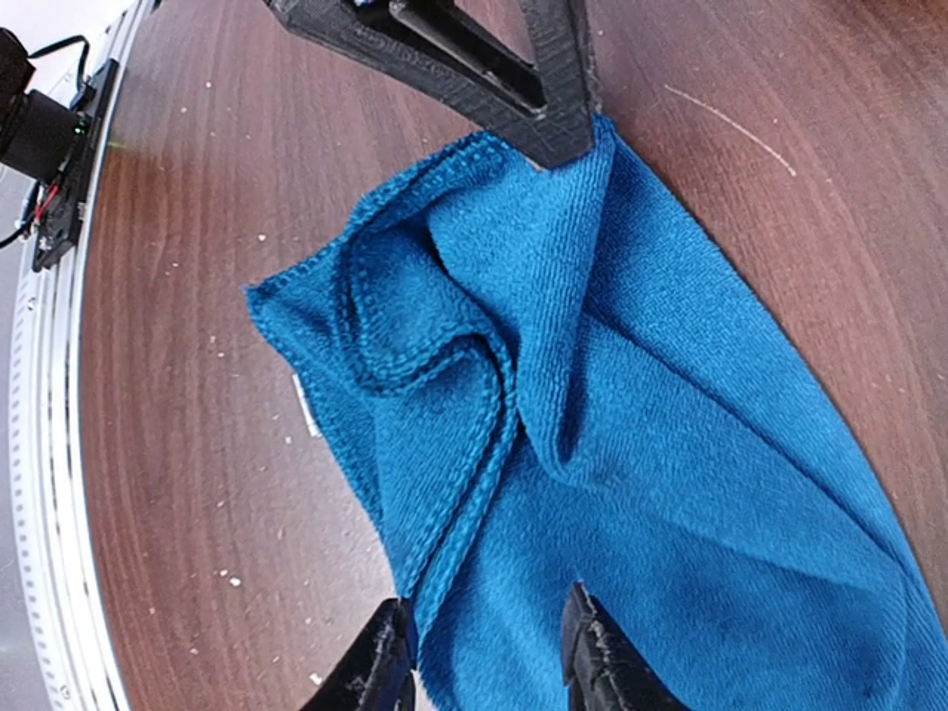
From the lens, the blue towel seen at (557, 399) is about 12.0 cm away.
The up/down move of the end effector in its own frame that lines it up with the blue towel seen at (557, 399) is 2.8 cm up.
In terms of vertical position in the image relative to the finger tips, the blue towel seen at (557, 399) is further up.
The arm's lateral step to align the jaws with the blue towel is 1.7 cm to the right.
